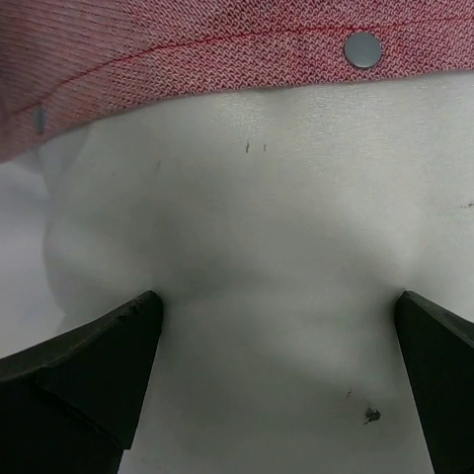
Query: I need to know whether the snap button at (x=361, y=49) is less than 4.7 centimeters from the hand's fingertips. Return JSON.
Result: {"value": false}
